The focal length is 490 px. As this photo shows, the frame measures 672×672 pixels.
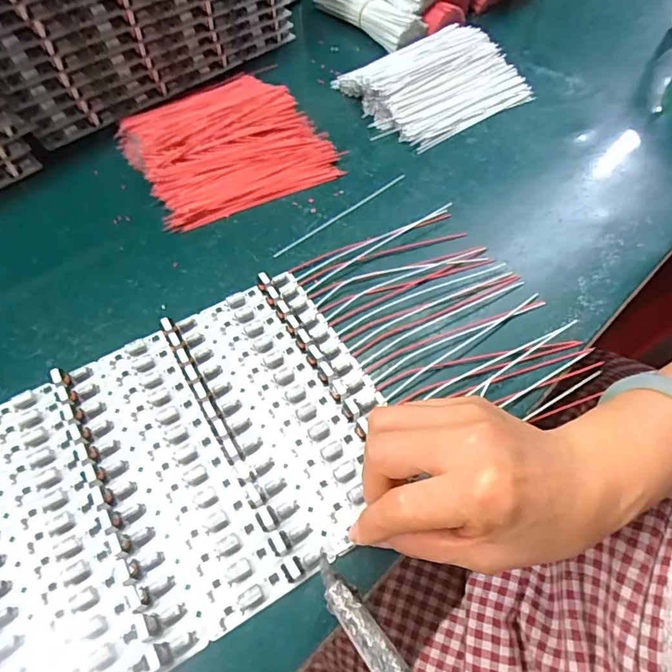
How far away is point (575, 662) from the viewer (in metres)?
0.28

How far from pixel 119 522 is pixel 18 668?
76 millimetres

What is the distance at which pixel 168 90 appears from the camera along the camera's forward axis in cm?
49.7

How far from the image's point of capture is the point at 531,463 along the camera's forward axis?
218 mm

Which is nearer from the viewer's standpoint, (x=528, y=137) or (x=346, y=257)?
(x=346, y=257)

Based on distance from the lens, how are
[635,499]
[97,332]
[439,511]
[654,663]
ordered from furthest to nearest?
[97,332] → [654,663] → [635,499] → [439,511]

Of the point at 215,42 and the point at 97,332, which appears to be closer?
the point at 97,332

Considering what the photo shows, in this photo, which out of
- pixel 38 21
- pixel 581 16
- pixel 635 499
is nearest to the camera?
pixel 635 499

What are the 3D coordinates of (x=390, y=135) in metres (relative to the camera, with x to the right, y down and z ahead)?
(0.051, -0.189, 0.459)

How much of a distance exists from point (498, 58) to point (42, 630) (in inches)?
23.23

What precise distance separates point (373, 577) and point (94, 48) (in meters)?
0.48

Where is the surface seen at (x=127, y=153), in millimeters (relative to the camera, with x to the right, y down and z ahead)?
(-189, -165, 445)

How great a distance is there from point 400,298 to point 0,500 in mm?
282

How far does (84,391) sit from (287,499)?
0.15 m

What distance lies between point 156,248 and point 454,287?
0.776 feet

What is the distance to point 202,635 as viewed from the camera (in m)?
0.25

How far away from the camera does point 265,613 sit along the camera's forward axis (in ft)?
0.82

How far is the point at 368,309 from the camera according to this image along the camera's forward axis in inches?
13.92

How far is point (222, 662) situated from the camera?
0.24m

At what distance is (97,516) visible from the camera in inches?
10.90

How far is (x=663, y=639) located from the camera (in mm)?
260

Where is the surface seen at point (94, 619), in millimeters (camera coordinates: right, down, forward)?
(-123, 144, 247)
